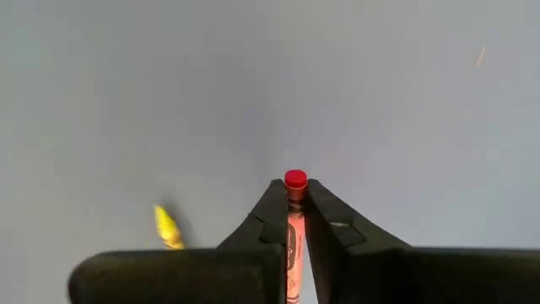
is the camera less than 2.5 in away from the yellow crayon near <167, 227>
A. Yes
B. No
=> B
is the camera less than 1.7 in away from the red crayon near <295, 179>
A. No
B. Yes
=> A
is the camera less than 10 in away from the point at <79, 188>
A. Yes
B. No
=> A
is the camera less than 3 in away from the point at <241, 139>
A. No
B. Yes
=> A
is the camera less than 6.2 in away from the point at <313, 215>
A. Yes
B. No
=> A
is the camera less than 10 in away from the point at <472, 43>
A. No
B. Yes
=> B
